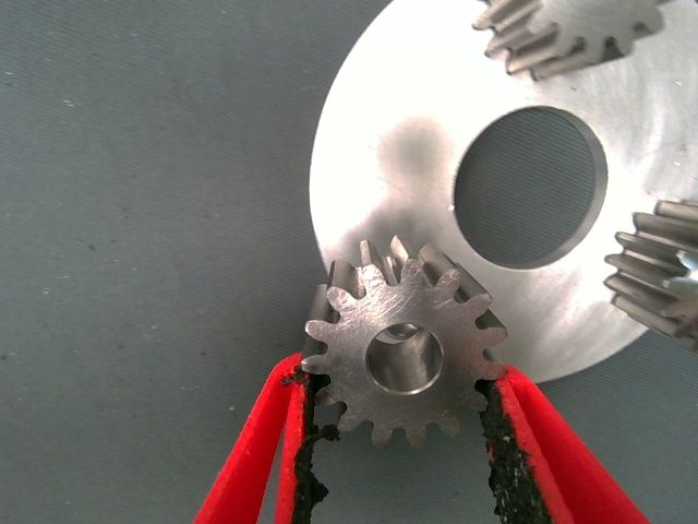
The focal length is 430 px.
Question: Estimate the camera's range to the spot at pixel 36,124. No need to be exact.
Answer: About 13 centimeters.

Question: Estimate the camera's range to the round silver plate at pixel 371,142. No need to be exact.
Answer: About 13 centimeters.

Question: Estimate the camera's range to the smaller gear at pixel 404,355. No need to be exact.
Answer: About 9 centimeters.

